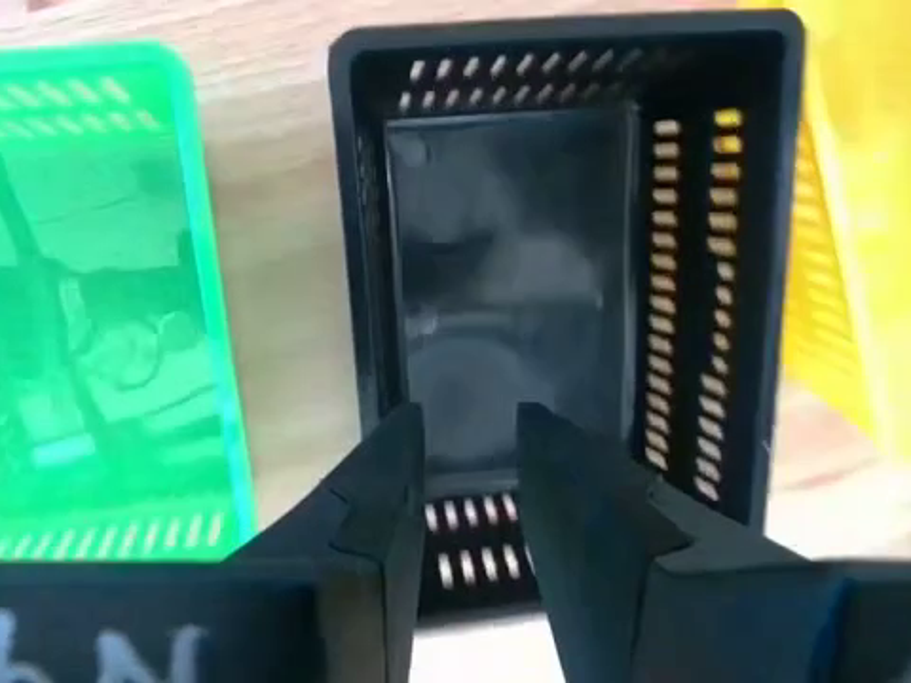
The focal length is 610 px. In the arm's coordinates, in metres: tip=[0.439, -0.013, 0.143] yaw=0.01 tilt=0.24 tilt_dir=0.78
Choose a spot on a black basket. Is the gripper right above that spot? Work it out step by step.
Black basket: pixel (517, 285)
Where the gripper would land: (386, 335)
Gap right in the image ≈ 0.046 m
Gap up in the image ≈ 0.016 m
Image right, in the arm's axes = (cos(yaw), sin(yaw)) = (cos(0.01), sin(0.01)) = (1.000, 0.010)
Image up, in the arm's axes = (-sin(yaw), cos(yaw)) = (-0.010, 1.000)
Move = gap right * image right + gap up * image up = 0.046 * (1.000, 0.010) + 0.016 * (-0.010, 1.000) = (0.046, 0.016) m
Goal = tip + move = (0.439, -0.013) + (0.046, 0.016) = (0.485, 0.003) m
Distance to move = sqrt(0.046^2 + 0.016^2) = 0.049 m
Lined up (within 0.02 m)? 0.049 >= 0.02, so no
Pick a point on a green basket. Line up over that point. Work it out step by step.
Green basket: pixel (25, 285)
Where the gripper would land: (386, 335)
Gap right in the image ≈ -0.119 m
Gap up in the image ≈ 0.016 m
Image right, in the arm's axes = (cos(yaw), sin(yaw)) = (cos(0.01), sin(0.01)) = (1.000, 0.010)
Image up, in the arm's axes = (-sin(yaw), cos(yaw)) = (-0.010, 1.000)
Move = gap right * image right + gap up * image up = -0.119 * (1.000, 0.010) + 0.016 * (-0.010, 1.000) = (-0.119, 0.015) m
Goal = tip + move = (0.439, -0.013) + (-0.119, 0.015) = (0.320, 0.002) m
Distance to move = sqrt((-0.119)^2 + 0.015^2) = 0.120 m
Lined up before moving (within 0.02 m)? 0.120 >= 0.02, so no
